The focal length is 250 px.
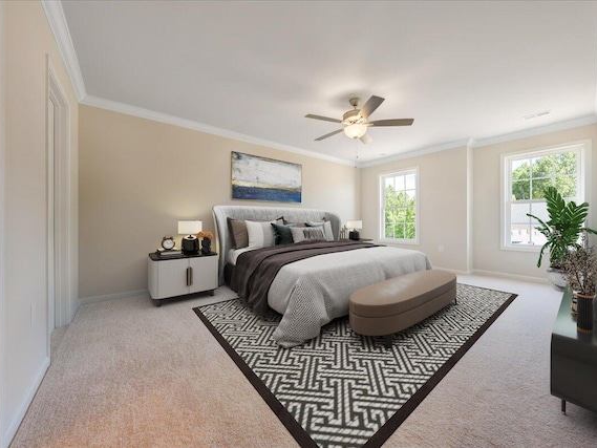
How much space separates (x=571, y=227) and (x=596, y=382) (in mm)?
3329

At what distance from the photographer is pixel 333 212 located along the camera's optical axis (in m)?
5.79

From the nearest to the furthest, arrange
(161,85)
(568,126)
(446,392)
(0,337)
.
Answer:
(0,337) < (446,392) < (161,85) < (568,126)

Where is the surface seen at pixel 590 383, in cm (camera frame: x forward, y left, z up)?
(125, -149, -82)

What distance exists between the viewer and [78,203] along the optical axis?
10.4 ft

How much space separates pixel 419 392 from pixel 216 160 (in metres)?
4.03

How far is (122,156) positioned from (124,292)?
1.80 m

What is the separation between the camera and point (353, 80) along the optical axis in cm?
272

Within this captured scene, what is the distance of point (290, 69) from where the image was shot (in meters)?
2.58

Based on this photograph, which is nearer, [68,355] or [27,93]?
[27,93]

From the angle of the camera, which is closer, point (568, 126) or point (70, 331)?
point (70, 331)

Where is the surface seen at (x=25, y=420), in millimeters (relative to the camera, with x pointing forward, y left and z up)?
(1419, 1469, -1059)

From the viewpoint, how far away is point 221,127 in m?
4.20

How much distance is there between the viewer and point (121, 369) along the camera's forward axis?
6.15 ft

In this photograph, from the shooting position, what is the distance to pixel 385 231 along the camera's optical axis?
629 centimetres

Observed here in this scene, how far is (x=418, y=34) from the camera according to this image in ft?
6.77

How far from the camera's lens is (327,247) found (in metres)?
3.55

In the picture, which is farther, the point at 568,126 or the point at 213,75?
the point at 568,126

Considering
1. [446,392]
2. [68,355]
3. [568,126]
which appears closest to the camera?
[446,392]

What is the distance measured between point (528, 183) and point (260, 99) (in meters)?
4.73

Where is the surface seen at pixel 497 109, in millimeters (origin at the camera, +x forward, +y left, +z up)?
(3401, -2748, 1572)

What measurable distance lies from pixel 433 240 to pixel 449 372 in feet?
13.2

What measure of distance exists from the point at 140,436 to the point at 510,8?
355 cm
